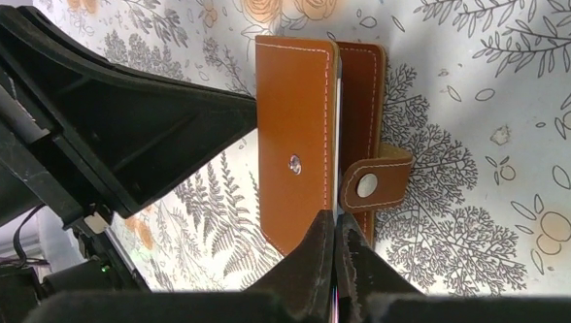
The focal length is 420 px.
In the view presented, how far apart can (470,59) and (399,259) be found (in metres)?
0.095

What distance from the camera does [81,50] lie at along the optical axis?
21.3 centimetres

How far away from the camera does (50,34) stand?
0.684 feet

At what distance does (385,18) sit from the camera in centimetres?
16.9

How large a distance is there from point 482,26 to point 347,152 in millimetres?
70

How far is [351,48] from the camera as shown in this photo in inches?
6.67

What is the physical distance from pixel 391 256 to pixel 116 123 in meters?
0.142

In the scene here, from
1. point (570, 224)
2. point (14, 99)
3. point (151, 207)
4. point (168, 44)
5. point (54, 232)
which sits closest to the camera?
point (570, 224)

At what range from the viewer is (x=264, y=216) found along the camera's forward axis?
0.713 feet

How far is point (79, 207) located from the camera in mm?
192

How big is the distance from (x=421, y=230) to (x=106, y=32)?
32.5 cm

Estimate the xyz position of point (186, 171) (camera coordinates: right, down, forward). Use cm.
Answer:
(-4.8, 0.5, 21.8)

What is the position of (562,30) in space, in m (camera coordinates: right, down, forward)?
(0.086, -0.041, 0.121)

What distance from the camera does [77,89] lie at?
0.194 m

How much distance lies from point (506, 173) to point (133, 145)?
165 mm

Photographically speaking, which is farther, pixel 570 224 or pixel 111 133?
pixel 111 133

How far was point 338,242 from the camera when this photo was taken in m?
0.109

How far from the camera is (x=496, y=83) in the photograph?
140mm

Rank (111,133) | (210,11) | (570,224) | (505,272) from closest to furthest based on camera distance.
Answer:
(570,224) < (505,272) < (111,133) < (210,11)

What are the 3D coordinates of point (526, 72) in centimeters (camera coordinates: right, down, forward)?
(8.1, -3.0, 13.1)

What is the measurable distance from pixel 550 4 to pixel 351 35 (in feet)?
0.268

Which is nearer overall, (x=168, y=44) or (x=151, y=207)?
(x=168, y=44)

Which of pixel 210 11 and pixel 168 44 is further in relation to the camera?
pixel 168 44
